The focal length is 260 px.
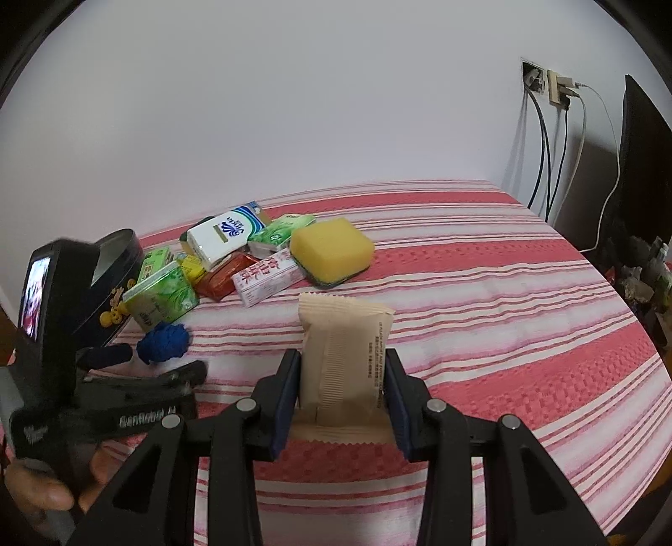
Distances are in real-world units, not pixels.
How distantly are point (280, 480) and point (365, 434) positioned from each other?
0.251 ft

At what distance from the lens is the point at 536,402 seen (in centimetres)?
13.1

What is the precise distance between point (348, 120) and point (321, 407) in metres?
0.44

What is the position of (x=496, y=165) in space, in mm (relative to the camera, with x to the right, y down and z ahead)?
(348, -260, 449)

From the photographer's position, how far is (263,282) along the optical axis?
0.24 metres

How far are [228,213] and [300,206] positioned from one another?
0.470ft

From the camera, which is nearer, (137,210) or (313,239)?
(313,239)

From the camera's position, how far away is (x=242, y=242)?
0.30 meters

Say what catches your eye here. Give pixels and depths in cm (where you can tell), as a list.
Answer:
- dark screen (642, 168)
- tan snack packet (344, 348): 10.5 cm
- yellow sponge (332, 250): 23.1 cm
- knotted blue cloth ball (162, 341): 19.1 cm

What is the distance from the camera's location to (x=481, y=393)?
0.15 meters

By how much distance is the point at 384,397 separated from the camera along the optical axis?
100 mm

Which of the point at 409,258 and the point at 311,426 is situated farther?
the point at 409,258

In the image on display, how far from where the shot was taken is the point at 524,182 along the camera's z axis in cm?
47.2

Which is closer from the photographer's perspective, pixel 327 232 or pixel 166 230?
pixel 327 232

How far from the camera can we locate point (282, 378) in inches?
3.58

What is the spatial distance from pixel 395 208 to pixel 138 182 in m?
0.51

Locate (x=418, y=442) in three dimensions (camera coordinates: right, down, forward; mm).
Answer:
(23, 46, 63)

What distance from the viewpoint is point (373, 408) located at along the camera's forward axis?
9.8 centimetres
